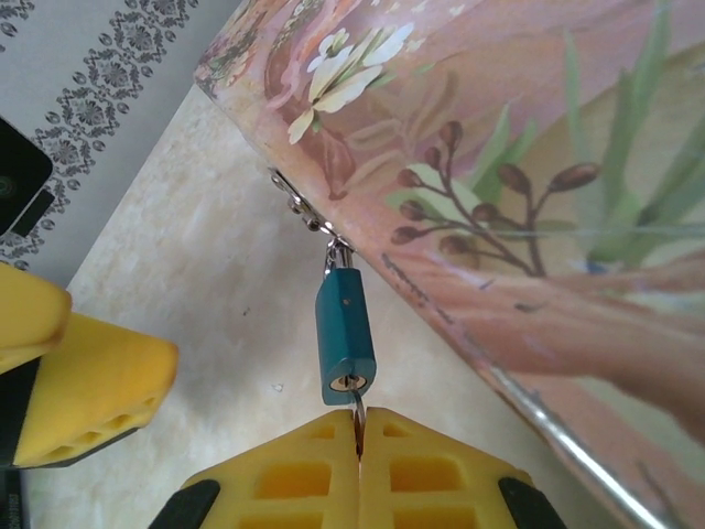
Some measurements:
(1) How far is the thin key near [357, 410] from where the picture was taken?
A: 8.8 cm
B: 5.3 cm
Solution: A
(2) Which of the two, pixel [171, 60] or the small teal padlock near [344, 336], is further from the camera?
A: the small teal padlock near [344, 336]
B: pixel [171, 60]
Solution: B
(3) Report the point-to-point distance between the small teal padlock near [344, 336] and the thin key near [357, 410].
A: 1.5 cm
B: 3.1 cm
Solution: A
